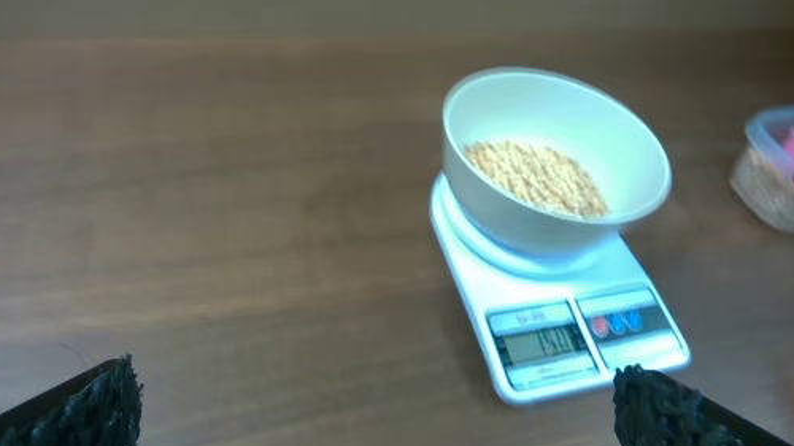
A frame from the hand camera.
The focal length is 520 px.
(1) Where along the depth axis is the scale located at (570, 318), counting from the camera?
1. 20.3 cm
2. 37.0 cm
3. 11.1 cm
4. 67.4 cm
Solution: 2. 37.0 cm
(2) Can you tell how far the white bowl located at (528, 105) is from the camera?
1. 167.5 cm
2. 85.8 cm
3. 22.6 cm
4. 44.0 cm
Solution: 4. 44.0 cm
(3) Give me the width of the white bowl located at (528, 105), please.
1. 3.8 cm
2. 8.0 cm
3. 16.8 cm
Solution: 3. 16.8 cm
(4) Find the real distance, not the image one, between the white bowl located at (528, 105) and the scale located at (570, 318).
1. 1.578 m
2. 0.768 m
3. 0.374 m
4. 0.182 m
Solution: 4. 0.182 m
